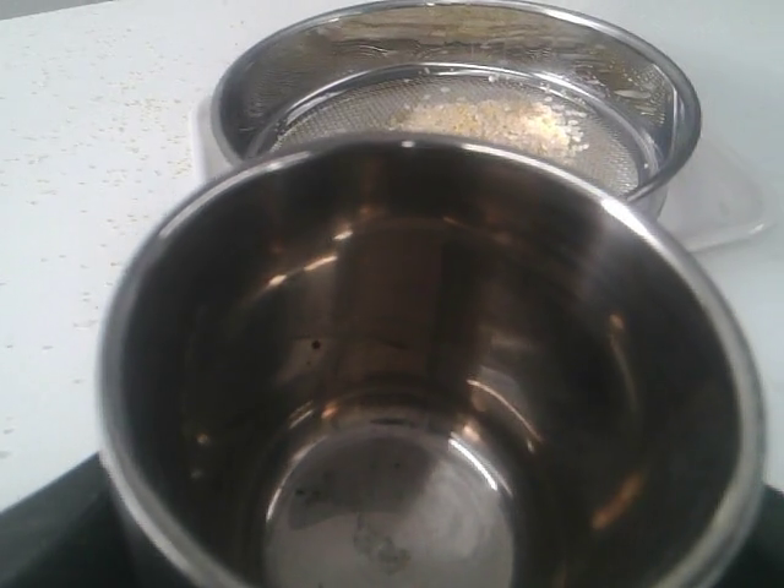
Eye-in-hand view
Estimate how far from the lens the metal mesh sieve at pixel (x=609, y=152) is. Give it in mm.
about 296 mm

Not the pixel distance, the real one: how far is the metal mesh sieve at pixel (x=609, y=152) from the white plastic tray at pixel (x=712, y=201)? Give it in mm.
about 54 mm

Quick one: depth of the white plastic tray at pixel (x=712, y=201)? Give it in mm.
about 294 mm

